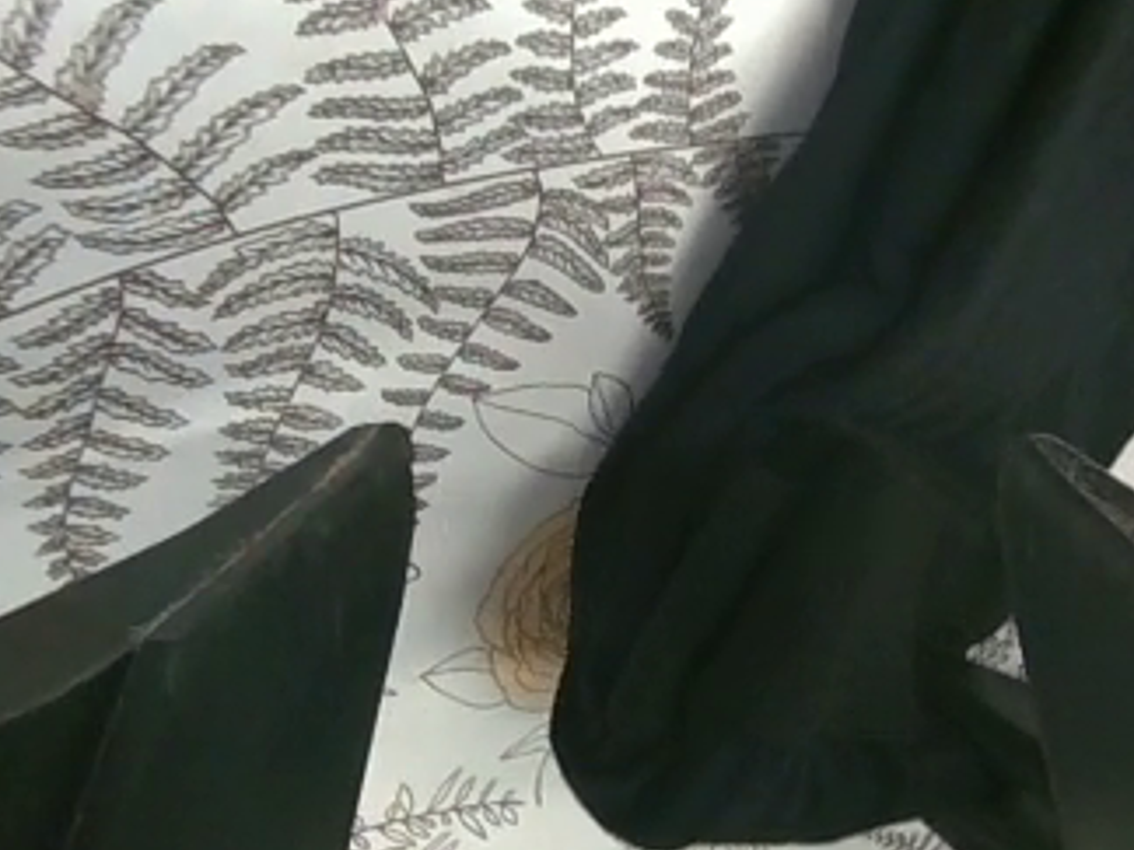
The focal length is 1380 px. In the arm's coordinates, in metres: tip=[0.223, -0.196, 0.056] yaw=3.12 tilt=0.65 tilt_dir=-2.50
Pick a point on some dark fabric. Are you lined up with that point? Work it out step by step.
Dark fabric: pixel (1128, 43)
Spot straight below the gripper: (545, 310)
Error right in the picture ≈ 0.086 m
Error up in the picture ≈ 0.027 m
Picture right, in the arm's axes = (cos(yaw), sin(yaw)) = (cos(3.12), sin(3.12)) = (-1.000, 0.022)
Picture up, in the arm's axes = (-sin(yaw), cos(yaw)) = (-0.022, -1.000)
Move = error right × picture right + error up × picture up = 0.086 × (-1.000, 0.022) + 0.027 × (-0.022, -1.000) = (-0.087, -0.025) m
Target = tip + move = (0.223, -0.196) + (-0.087, -0.025) = (0.136, -0.221) m
Length of the move = √((-0.087)² + (-0.025)²) = 0.091 m
Lined up (within 0.02 m)? 0.091 ≥ 0.02, so no
